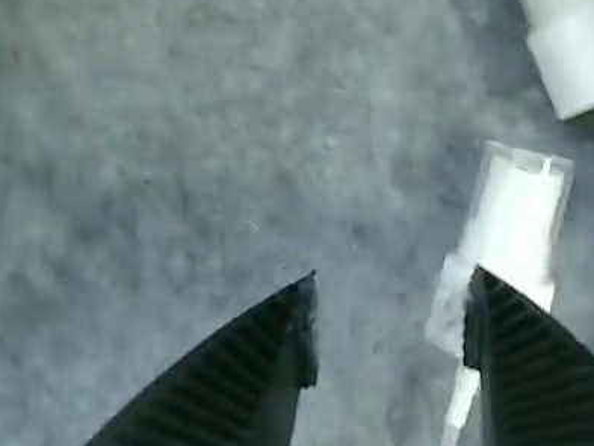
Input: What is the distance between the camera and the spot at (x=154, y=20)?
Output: 140mm.
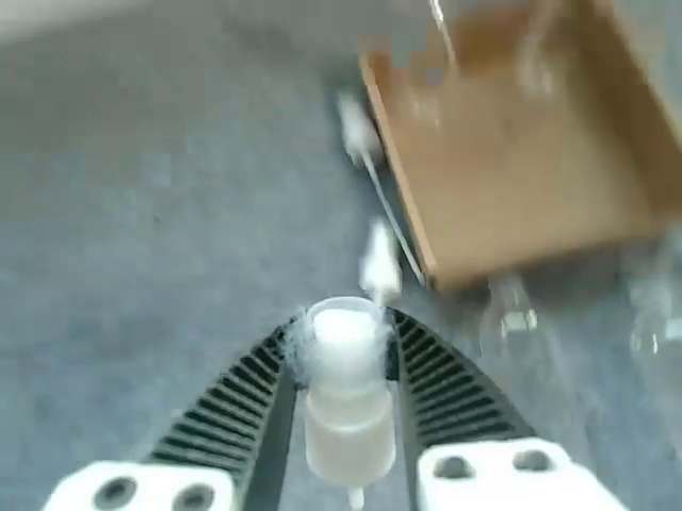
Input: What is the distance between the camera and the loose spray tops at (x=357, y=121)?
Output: 317mm.
